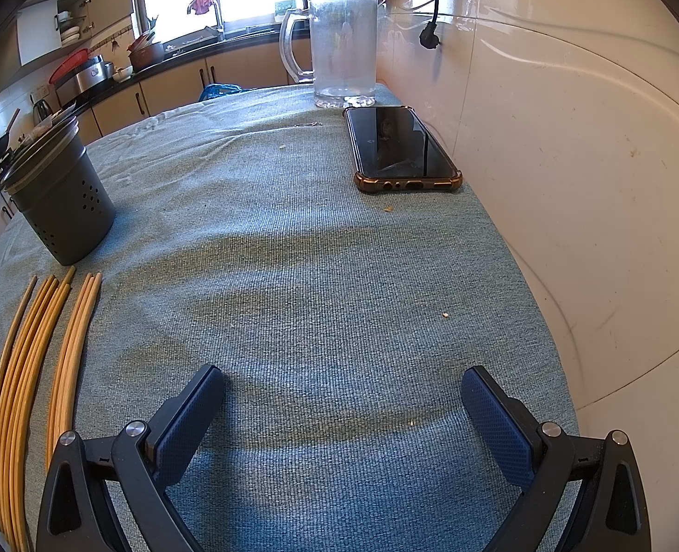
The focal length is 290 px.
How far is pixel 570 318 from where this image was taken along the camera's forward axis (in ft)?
0.725

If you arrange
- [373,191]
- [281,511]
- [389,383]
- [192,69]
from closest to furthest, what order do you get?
[281,511]
[389,383]
[373,191]
[192,69]

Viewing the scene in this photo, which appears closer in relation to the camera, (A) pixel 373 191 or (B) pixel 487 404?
(B) pixel 487 404

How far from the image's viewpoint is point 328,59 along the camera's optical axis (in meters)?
0.259

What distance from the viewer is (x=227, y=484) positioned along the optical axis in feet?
0.265

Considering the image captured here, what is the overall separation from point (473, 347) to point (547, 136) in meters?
0.266

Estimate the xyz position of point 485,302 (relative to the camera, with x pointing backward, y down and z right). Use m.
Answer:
(-0.130, 0.013, 0.073)

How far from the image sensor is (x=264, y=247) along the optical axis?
154 mm

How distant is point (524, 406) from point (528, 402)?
37mm

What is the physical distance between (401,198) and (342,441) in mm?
148

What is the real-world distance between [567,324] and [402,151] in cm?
24.3

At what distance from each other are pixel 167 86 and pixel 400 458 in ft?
5.079

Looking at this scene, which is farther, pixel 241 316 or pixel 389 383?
pixel 241 316

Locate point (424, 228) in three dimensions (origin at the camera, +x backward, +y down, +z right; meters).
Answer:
(-0.163, -0.028, 0.050)

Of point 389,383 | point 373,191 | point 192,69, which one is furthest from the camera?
point 192,69

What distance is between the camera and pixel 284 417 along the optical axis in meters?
0.099

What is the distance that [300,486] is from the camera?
0.082 m

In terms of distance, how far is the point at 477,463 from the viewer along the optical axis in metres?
0.083

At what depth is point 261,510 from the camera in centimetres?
7.5

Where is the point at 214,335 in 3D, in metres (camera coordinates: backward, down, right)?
(-0.122, 0.027, -0.058)

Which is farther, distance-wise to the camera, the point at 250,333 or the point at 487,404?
the point at 250,333

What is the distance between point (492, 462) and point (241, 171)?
0.814 feet

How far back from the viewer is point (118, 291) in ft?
0.452
